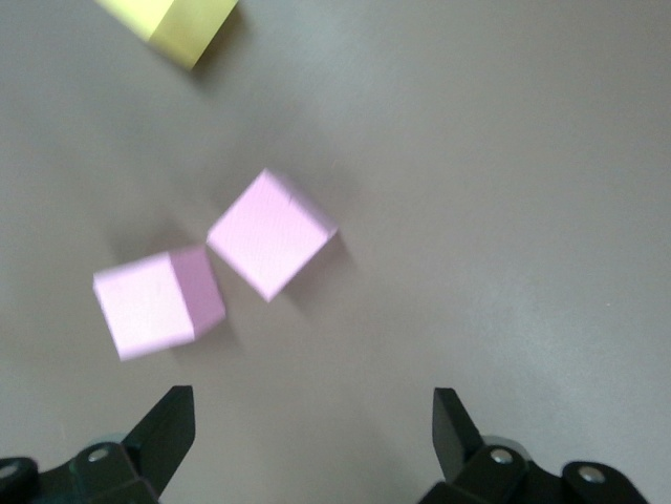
**Question:** Scanning this photo from bottom to top, which of the pink block seen at (274, 230) or the yellow block seen at (180, 26) do you reach last?
**Answer:** the yellow block

**Question:** A caption banner slides in from one edge of the photo. From which edge, top or bottom, must it come to cover the yellow block seen at (180, 26) before the pink block seen at (274, 230)?
**Answer:** top

**Question:** If only the left half of the picture were blacked out, would the yellow block seen at (180, 26) be mostly blacked out too?
**Answer:** yes

